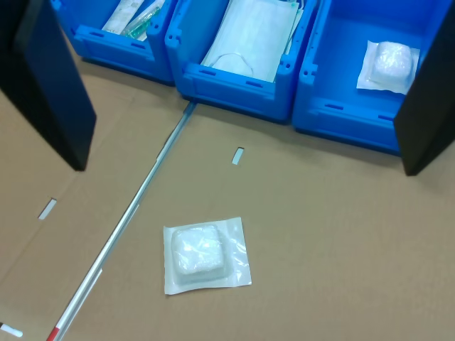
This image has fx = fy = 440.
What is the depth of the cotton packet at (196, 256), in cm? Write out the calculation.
True size ≈ 8.5 cm
Edges: (164, 261), (246, 250)
Size in pixels = sqrt((246 - 164)^2 + (261 - 250)^2) = 83 px
Depth = focal length * true size / size in pixels = 440 * 8.5 / 83 = 45.1 cm
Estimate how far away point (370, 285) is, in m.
0.440
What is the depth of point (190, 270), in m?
0.421
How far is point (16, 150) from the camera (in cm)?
53.1
